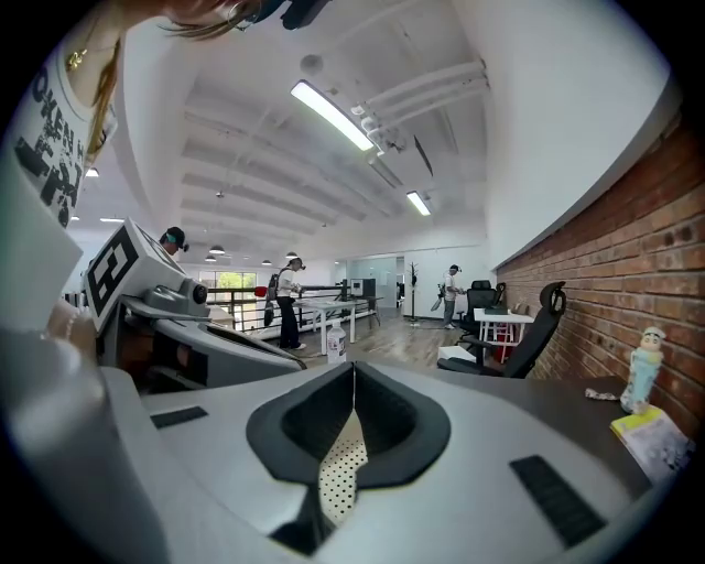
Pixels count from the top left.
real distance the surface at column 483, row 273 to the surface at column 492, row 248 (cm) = 110
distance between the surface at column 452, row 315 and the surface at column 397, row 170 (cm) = 348
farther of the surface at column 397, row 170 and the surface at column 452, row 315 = surface at column 452, row 315
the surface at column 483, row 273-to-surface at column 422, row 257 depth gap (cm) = 106
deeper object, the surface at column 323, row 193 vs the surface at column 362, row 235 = surface at column 362, row 235
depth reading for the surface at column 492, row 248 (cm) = 290
